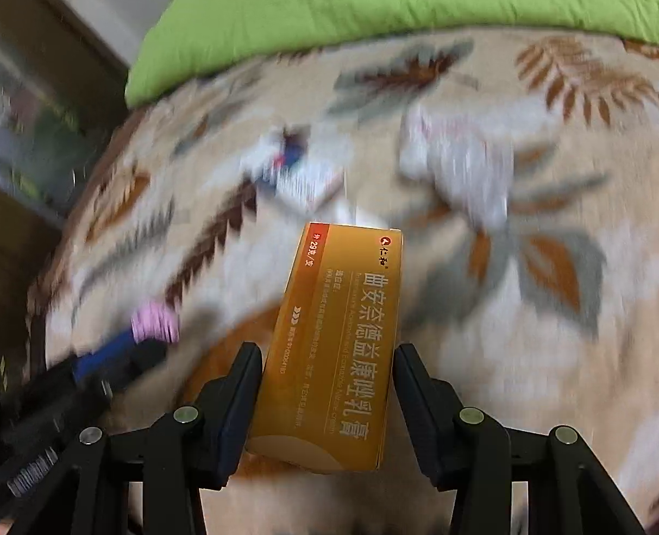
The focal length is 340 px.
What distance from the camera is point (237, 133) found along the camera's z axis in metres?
0.326

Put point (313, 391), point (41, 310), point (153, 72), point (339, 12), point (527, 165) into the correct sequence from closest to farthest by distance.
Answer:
point (313, 391) → point (527, 165) → point (339, 12) → point (41, 310) → point (153, 72)

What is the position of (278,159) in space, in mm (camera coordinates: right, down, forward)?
(-37, -80, 237)

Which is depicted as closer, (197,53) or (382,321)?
(382,321)

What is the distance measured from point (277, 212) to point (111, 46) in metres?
1.102

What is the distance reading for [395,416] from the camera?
0.151 meters

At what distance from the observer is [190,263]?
10.69 inches

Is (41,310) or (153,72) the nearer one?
(41,310)

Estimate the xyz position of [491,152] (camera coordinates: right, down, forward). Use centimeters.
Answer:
(9.0, -6.3, 16.1)

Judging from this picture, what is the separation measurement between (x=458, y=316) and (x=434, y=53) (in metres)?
0.273

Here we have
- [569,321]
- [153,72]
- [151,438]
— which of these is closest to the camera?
[151,438]

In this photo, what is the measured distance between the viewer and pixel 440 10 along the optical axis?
273 mm

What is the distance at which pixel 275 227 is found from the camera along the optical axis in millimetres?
252

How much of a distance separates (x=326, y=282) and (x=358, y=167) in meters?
0.139

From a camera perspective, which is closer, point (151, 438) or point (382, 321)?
point (151, 438)

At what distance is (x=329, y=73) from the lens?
34.0 cm

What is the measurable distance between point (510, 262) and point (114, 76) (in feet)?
4.019

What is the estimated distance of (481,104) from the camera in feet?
0.728

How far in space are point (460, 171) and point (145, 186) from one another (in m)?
0.402

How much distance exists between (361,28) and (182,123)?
0.286m

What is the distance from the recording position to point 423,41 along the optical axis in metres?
0.298

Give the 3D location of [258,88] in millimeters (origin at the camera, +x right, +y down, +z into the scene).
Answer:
(-92, -231, 381)

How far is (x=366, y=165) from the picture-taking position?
24.2cm
